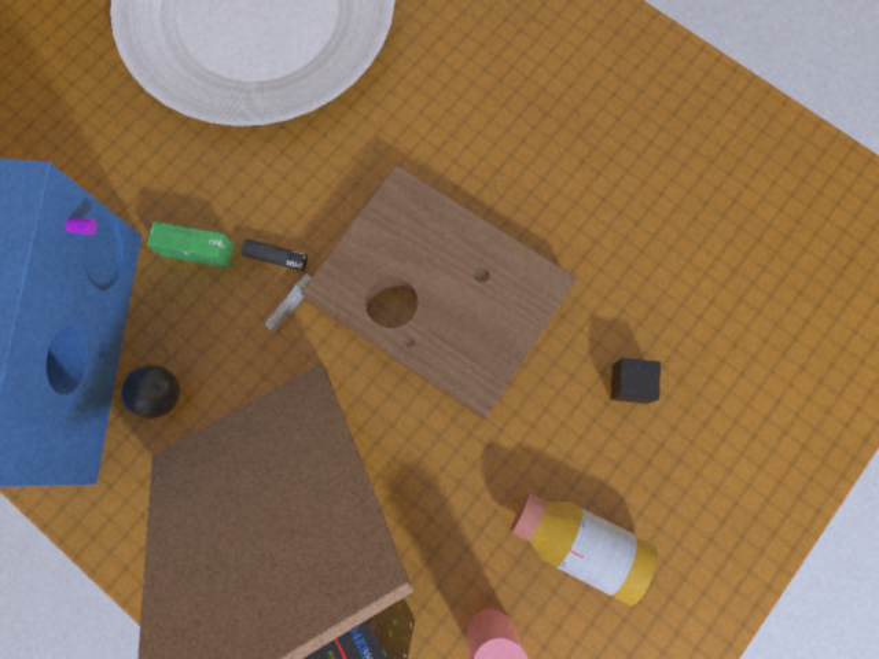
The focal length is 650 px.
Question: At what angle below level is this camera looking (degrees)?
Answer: 77 deg

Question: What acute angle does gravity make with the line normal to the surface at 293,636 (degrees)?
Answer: 47 deg

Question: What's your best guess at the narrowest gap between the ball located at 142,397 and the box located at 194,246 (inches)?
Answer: 3 in

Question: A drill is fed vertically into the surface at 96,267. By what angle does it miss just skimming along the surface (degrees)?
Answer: 0 deg

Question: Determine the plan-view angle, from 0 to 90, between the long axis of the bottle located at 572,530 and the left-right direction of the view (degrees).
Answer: 27 deg

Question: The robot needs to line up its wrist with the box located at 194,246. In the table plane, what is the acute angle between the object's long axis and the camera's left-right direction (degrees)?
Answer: 11 deg

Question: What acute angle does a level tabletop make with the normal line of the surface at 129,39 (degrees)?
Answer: 71 deg

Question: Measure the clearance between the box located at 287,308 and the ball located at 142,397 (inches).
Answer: 3 in

